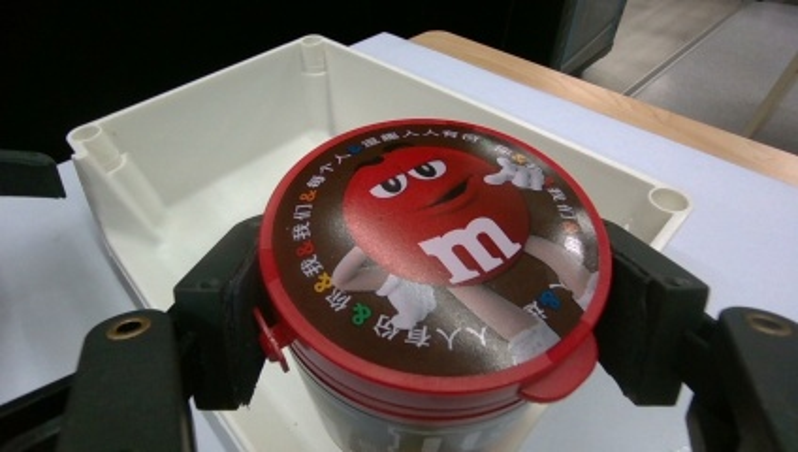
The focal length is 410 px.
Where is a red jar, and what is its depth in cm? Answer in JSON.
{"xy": [435, 258], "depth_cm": 7.7}
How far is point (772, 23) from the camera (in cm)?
210.1
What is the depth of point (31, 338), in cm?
24.9
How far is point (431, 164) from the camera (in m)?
0.094
